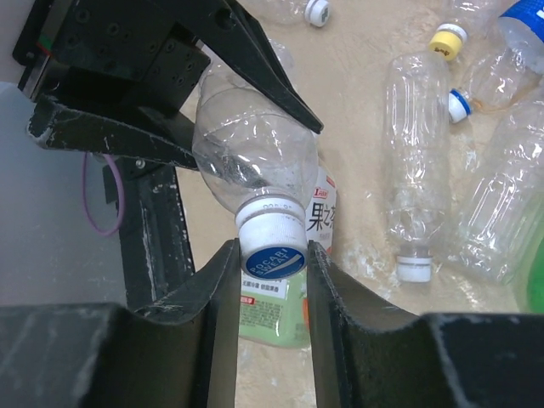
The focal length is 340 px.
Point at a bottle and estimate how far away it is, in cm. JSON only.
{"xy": [418, 197], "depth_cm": 30.7}
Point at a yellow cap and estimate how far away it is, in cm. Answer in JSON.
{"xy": [444, 42], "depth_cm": 32.6}
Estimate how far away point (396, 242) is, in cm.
32.0
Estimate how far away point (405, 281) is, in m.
0.33
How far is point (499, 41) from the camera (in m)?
0.33
